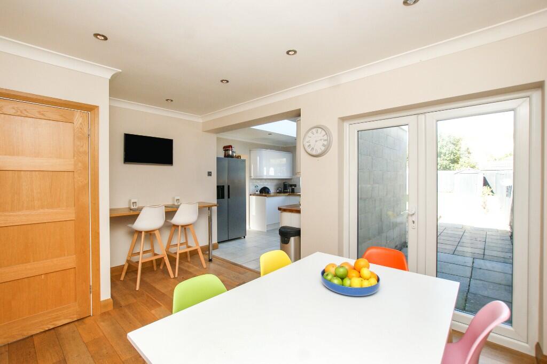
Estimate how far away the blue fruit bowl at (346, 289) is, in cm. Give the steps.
Opposite edges: (321, 280), (379, 287)
True span ≈ 33.8 cm
Span in the image = √((379 − 321)² + (287 − 280)²) = 58 px
Focal length ≈ 230 px
Depth = focal length × true span / span in the image = 230 × 33.8 / 58 = 134.0 cm
